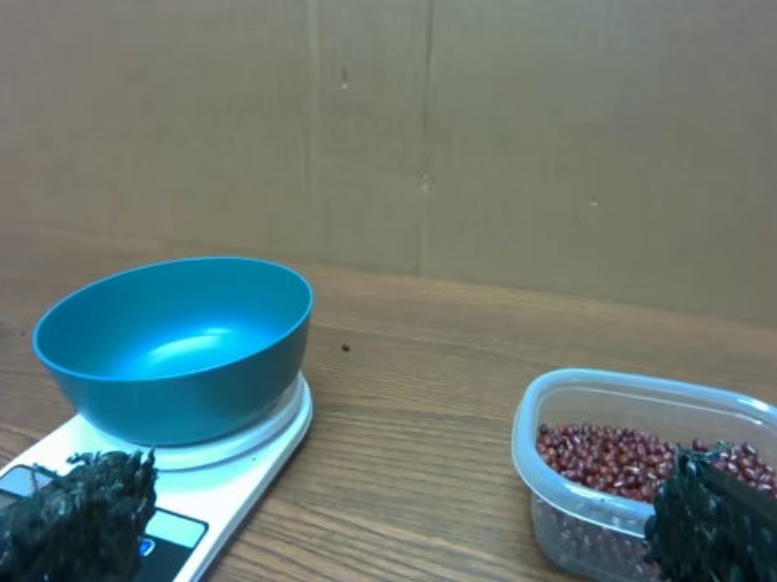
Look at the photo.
(1) If each half of the frame held a separate inventory, which half's inventory, left or right, would be missing the white scale at column 216, row 476?
Solution: Right
(2) If I add a logo on one half, which half keeps it off the blue bowl at column 169, row 345, left or right?
Solution: Right
